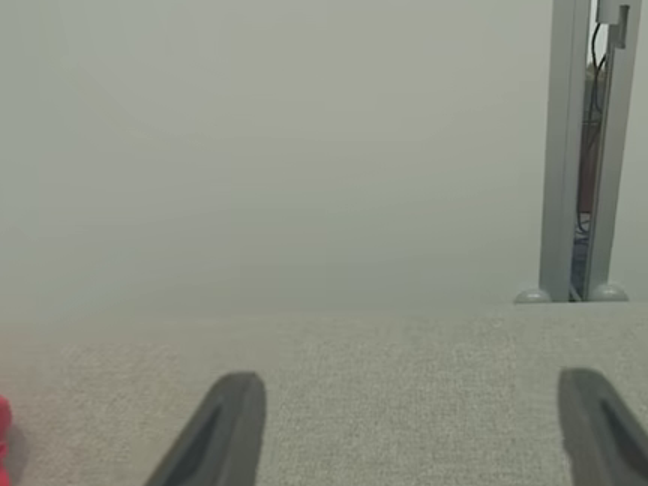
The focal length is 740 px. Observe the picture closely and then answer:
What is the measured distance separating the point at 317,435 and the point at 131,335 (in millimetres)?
166

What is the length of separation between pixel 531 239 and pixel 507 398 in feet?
1.277

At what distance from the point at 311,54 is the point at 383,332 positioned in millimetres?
329

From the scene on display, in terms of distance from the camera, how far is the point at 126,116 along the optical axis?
27.69 inches

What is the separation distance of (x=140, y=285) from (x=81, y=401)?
1.358ft

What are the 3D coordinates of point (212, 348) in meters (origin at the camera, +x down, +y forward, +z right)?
(0.058, 0.405, -0.059)

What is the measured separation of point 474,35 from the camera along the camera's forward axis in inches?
24.68

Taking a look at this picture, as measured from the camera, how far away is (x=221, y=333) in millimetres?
421

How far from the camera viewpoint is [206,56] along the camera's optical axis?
26.41 inches

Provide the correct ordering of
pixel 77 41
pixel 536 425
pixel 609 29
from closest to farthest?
pixel 536 425, pixel 609 29, pixel 77 41

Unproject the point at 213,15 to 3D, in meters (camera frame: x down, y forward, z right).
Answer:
(-0.187, 0.657, -0.089)

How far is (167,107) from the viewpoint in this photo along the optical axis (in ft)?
2.275

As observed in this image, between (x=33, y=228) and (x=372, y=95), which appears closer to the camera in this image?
(x=372, y=95)

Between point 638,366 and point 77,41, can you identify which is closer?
point 638,366

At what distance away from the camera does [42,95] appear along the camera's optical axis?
2.327 ft

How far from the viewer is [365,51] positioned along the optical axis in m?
0.646

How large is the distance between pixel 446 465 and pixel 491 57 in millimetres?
437

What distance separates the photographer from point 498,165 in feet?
2.174

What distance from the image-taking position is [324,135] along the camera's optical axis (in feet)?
2.229

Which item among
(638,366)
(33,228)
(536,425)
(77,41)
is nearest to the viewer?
(536,425)

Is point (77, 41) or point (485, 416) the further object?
point (77, 41)

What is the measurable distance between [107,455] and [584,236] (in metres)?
0.510

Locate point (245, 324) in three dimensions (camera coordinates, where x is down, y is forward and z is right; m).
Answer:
(0.047, 0.428, -0.044)
